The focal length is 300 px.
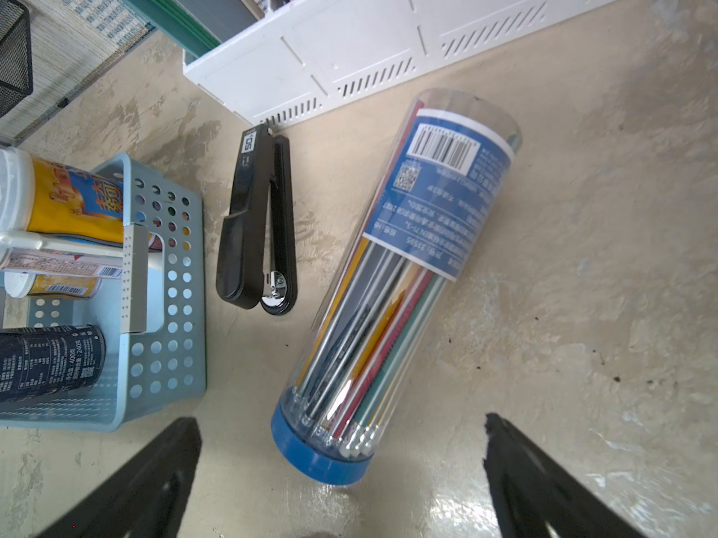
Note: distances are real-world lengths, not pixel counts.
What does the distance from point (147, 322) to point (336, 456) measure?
7.34 inches

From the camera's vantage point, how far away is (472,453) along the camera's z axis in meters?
0.193

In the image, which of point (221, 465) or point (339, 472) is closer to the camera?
point (339, 472)

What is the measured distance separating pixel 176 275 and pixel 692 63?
1.245 ft

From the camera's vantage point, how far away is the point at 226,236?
0.224 meters

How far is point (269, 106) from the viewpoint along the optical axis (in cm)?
25.5

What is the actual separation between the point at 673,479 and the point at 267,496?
0.260 m

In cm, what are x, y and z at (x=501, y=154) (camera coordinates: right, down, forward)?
(7.2, -5.5, 15.9)

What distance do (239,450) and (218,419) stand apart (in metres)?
0.035

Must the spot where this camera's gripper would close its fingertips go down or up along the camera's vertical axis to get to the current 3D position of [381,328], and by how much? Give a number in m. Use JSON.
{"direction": "up", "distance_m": 0.019}

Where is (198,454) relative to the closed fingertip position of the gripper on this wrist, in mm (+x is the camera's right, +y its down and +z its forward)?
(-48, 7, 1)

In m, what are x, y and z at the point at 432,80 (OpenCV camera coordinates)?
(0.055, -0.133, 0.231)

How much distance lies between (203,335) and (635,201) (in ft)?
1.121

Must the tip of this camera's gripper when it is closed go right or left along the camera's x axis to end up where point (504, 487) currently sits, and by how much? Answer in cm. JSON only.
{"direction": "right", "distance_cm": 4.7}

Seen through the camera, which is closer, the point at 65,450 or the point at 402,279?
the point at 402,279

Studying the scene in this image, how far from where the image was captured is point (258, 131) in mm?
251

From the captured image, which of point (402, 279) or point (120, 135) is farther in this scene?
point (120, 135)

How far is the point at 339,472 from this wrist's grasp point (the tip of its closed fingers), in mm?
91

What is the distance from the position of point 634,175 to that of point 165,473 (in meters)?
0.247

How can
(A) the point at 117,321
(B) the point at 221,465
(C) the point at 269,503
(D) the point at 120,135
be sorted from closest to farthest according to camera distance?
1. (C) the point at 269,503
2. (B) the point at 221,465
3. (A) the point at 117,321
4. (D) the point at 120,135

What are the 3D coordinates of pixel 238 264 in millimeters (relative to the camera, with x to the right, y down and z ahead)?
(-87, -3, 212)

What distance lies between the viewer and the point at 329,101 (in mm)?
254

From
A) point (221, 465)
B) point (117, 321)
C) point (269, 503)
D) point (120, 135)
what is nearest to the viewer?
point (269, 503)

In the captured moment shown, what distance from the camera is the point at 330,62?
8.45 inches

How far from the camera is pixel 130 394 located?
0.214 metres

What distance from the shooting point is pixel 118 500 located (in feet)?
0.202

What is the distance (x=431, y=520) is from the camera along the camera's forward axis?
19.8 centimetres
